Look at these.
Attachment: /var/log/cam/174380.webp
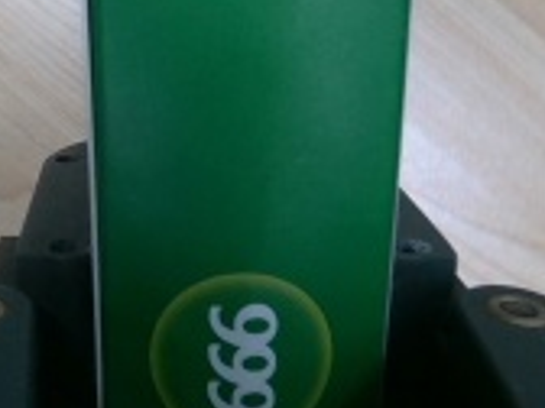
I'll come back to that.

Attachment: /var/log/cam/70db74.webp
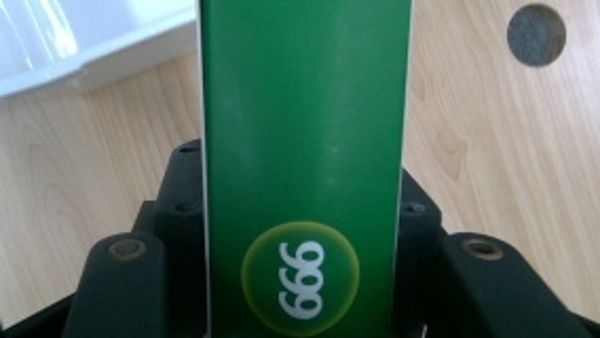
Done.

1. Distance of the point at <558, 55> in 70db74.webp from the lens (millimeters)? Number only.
385
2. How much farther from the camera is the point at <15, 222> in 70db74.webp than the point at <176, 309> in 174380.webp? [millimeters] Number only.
231
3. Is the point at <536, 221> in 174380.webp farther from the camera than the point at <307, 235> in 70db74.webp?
yes
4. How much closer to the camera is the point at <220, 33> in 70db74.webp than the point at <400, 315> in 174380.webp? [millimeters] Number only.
22
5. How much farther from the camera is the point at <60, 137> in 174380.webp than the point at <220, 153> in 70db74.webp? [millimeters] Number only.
167
